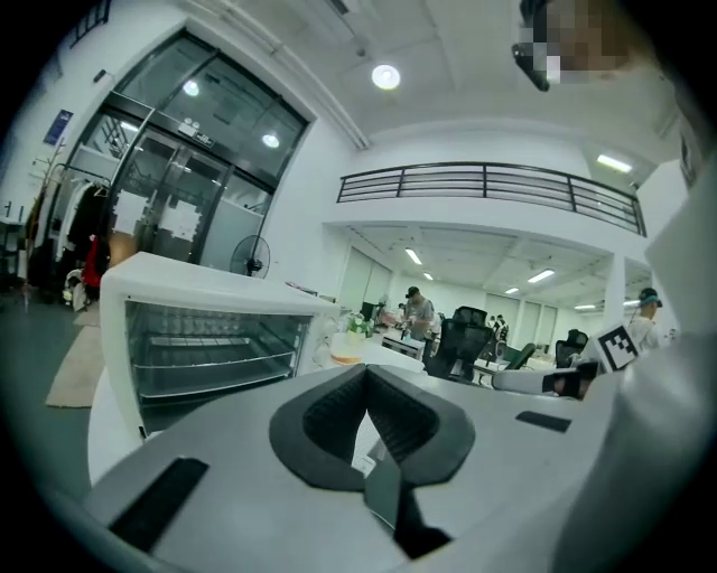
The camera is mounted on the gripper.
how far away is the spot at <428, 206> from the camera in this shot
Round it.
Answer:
241 centimetres
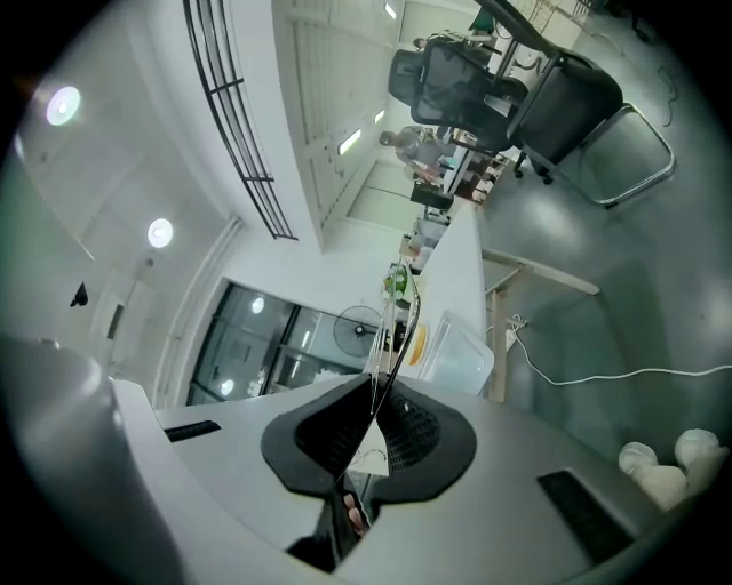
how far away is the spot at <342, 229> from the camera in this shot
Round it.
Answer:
384 centimetres
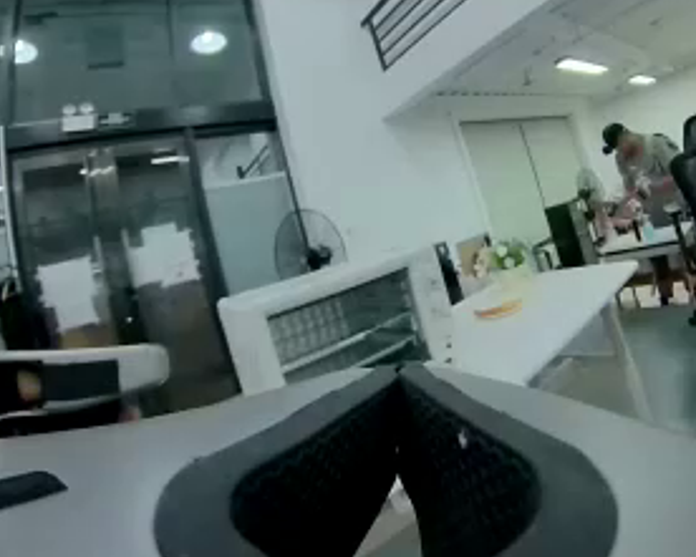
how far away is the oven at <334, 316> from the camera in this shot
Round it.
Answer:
96 centimetres
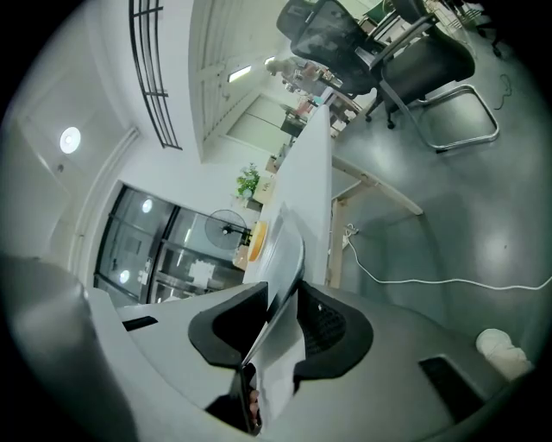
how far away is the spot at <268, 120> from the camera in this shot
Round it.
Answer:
403 centimetres
